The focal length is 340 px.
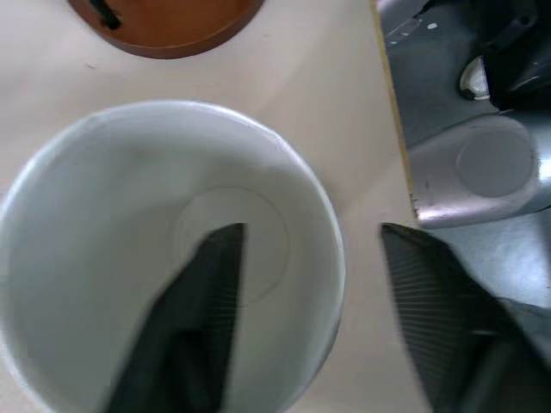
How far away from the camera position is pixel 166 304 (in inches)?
2.61

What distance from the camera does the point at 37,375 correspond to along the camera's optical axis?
7.0 centimetres

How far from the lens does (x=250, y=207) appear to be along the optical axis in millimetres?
150

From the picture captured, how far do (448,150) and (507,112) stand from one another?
0.053 meters

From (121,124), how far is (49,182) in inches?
0.82

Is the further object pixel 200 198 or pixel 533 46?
pixel 533 46

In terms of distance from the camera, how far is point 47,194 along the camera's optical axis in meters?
0.077

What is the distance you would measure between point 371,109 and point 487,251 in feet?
2.490

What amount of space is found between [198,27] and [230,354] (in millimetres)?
152

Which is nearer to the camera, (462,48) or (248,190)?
(248,190)

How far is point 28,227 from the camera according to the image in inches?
2.98

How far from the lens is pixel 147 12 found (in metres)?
0.165

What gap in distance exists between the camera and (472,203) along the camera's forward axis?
30.1cm

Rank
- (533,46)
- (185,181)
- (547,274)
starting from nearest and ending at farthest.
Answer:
(185,181) < (533,46) < (547,274)

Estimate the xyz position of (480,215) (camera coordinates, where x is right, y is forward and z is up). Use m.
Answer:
(0.191, 0.312, -0.007)

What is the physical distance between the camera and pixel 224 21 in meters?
0.165

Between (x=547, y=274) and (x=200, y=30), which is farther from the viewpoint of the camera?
(x=547, y=274)

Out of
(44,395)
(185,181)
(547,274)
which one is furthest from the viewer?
(547,274)

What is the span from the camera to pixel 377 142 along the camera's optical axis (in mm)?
170

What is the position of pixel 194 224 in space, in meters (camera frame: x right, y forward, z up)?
(-0.036, 0.150, -0.008)

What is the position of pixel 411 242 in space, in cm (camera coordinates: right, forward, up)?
(3.4, 8.5, -0.9)

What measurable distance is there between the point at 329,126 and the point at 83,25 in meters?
0.137
